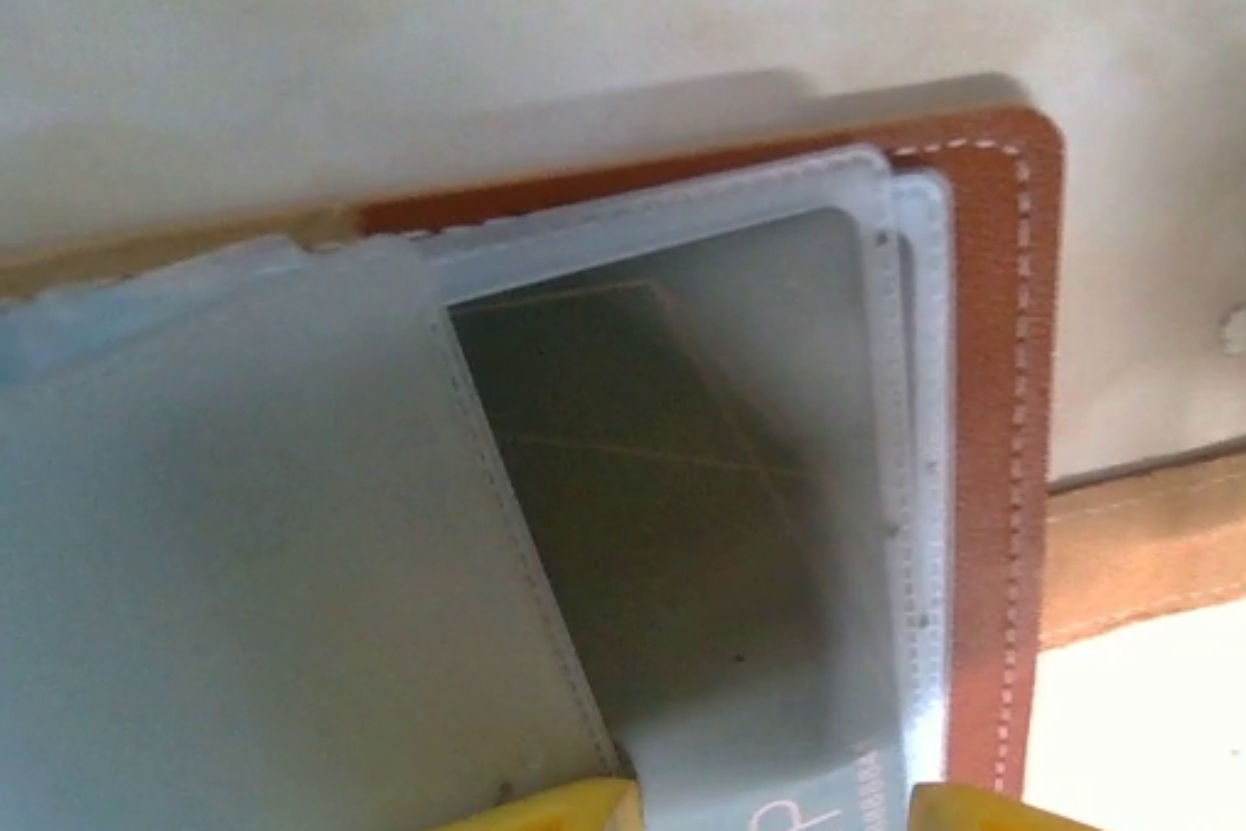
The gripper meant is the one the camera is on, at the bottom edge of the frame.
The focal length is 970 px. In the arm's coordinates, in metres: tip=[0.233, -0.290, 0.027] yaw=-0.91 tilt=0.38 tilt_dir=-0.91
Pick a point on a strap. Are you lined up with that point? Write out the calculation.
Strap: pixel (1146, 551)
Spot straight below the gripper: (753, 791)
Error right in the image ~ 0.052 m
Error up in the image ~ 0.014 m
Image right, in the arm's axes = (cos(yaw), sin(yaw)) = (cos(-0.91), sin(-0.91)) = (0.614, -0.790)
Image up, in the arm's axes = (-sin(yaw), cos(yaw)) = (0.790, 0.614)
Move = error right * image right + error up * image up = 0.052 * (0.614, -0.790) + 0.014 * (0.790, 0.614) = (0.043, -0.032) m
Target = tip + move = (0.233, -0.290) + (0.043, -0.032) = (0.276, -0.322) m
Distance to move = sqrt(0.043**2 + (-0.032)**2) = 0.054 m
Lined up (within 0.02 m)? 0.054 >= 0.02, so no
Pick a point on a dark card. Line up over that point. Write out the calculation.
Dark card: pixel (706, 566)
Spot straight below the gripper: (753, 791)
Error right in the image ~ -0.003 m
Error up in the image ~ 0.027 m
Image right, in the arm's axes = (cos(yaw), sin(yaw)) = (cos(-0.91), sin(-0.91)) = (0.614, -0.790)
Image up, in the arm's axes = (-sin(yaw), cos(yaw)) = (0.790, 0.614)
Move = error right * image right + error up * image up = -0.003 * (0.614, -0.790) + 0.027 * (0.790, 0.614) = (0.019, 0.019) m
Target = tip + move = (0.233, -0.290) + (0.019, 0.019) = (0.252, -0.271) m
Distance to move = sqrt(0.019**2 + 0.019**2) = 0.027 m
Already lined up (within 0.02 m)? 0.027 >= 0.02, so no
